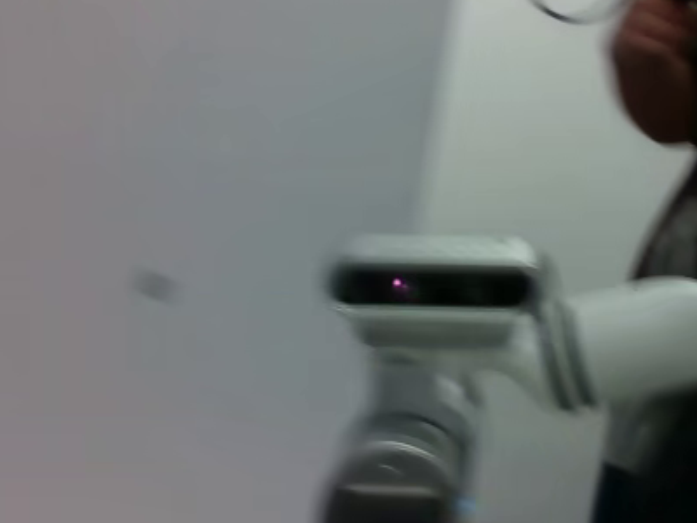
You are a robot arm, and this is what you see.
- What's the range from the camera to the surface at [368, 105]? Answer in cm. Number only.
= 83.9
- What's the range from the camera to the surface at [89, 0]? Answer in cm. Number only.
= 85.8
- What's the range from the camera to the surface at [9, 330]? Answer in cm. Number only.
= 86.6
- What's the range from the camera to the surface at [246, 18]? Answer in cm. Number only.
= 84.6
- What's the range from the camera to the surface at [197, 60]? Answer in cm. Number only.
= 85.0
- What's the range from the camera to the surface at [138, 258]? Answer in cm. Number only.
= 85.6
